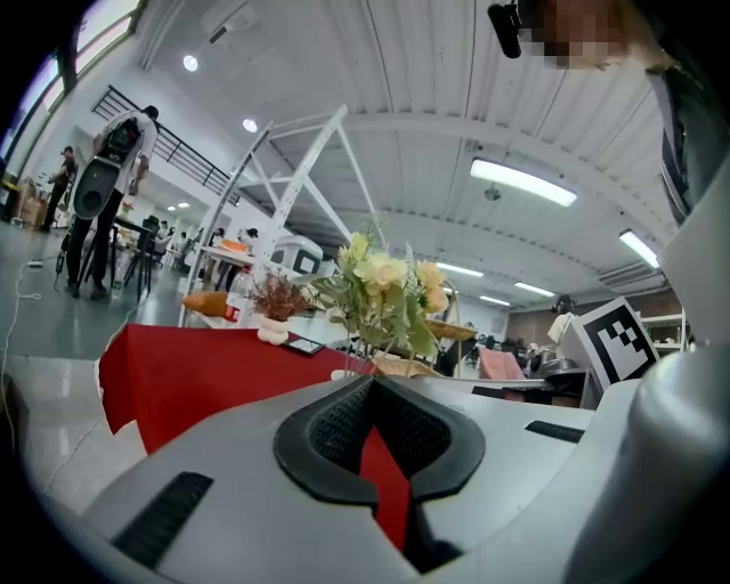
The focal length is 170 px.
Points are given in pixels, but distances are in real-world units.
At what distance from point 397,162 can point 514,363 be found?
9.899 ft

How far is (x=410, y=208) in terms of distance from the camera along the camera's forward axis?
284.7 centimetres

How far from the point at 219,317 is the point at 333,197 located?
134.0cm

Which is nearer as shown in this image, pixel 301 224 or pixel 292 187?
pixel 292 187

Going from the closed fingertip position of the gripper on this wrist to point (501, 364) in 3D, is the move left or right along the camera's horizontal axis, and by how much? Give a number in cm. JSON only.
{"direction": "right", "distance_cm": 166.9}

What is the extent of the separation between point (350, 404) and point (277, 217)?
723mm

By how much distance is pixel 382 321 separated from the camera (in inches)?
7.35

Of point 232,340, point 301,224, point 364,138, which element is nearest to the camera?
point 232,340

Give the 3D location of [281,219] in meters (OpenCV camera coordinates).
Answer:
(-0.347, -0.284, 0.616)

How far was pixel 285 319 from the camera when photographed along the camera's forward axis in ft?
1.75

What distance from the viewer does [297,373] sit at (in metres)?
0.38

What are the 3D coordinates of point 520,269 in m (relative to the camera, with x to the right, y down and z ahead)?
(3.807, -0.525, 3.476)

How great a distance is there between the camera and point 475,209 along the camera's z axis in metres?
2.29

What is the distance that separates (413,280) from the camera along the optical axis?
182 millimetres

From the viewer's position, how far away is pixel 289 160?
1073 mm

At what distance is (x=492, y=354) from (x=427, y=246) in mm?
2924

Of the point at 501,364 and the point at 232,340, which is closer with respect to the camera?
the point at 232,340

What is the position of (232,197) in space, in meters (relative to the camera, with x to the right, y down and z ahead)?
(-4.379, -2.993, 4.300)

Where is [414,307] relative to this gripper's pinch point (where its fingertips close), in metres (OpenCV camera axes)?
(0.039, -0.036, 0.062)

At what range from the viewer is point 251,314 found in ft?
1.92

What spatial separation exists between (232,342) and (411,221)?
346.1 centimetres

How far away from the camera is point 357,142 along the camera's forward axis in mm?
1732

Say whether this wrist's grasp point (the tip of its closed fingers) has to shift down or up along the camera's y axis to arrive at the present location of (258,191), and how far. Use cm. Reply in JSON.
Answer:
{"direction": "up", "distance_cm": 64.5}

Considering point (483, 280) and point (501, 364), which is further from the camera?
point (483, 280)

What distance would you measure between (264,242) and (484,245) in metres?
3.87

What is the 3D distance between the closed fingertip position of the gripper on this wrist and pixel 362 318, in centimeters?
9.0

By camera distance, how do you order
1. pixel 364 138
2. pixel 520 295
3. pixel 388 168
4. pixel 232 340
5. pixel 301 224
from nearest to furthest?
pixel 232 340 < pixel 301 224 < pixel 364 138 < pixel 388 168 < pixel 520 295
